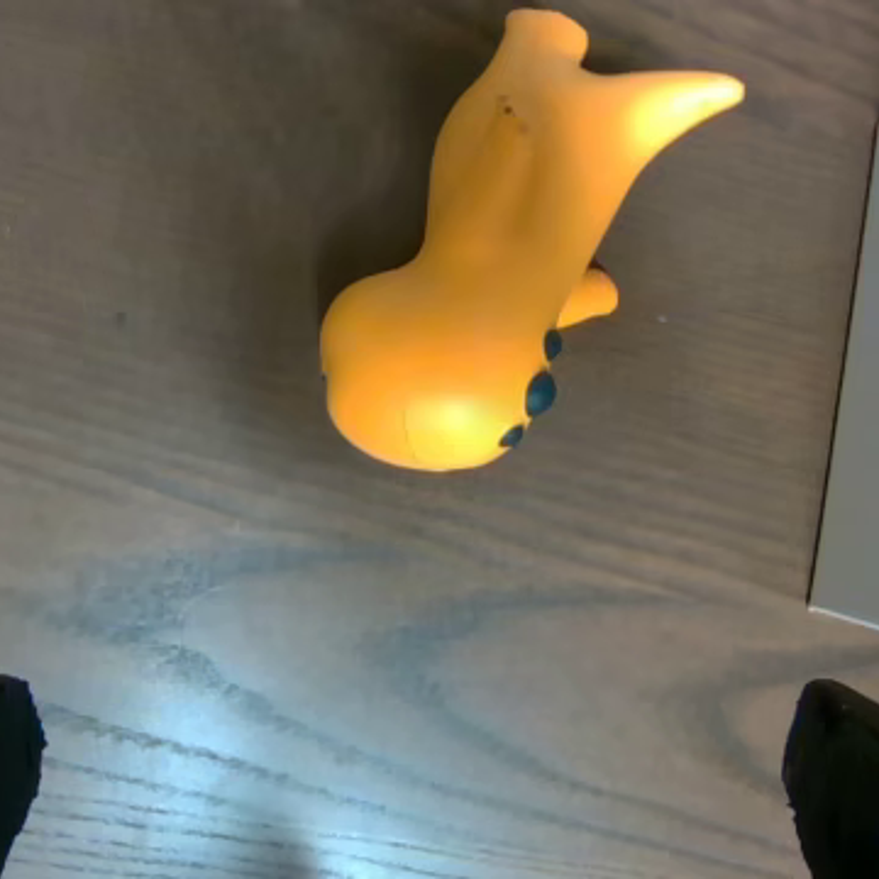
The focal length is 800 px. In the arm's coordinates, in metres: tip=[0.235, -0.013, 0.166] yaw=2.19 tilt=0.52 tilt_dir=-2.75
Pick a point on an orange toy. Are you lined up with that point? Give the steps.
Orange toy: pixel (440, 328)
Spot straight below the gripper: (331, 563)
Offset right in the picture ~ 0.026 m
Offset up in the picture ~ 0.069 m
Picture right, in the arm's axes = (cos(yaw), sin(yaw)) = (cos(2.19), sin(2.19)) = (-0.580, 0.814)
Picture up, in the arm's axes = (-sin(yaw), cos(yaw)) = (-0.814, -0.580)
Move = offset right * picture right + offset up * picture up = 0.026 * (-0.580, 0.814) + 0.069 * (-0.814, -0.580) = (-0.071, -0.019) m
Goal = tip + move = (0.235, -0.013) + (-0.071, -0.019) = (0.164, -0.032) m
Length of the move = sqrt((-0.071)**2 + (-0.019)**2) = 0.073 m
Lined up (within 0.02 m)? 0.073 >= 0.02, so no
